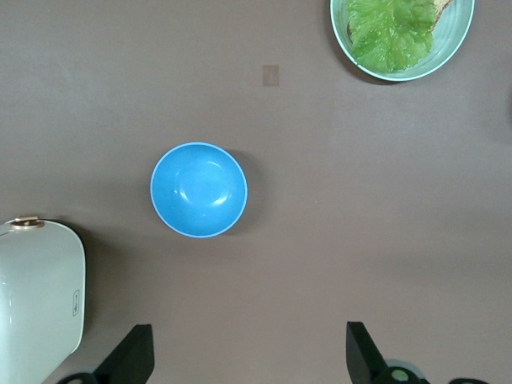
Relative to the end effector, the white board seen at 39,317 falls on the left.
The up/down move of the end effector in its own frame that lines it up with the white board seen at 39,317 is 4.1 in down.
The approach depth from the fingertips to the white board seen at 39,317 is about 9.7 in.
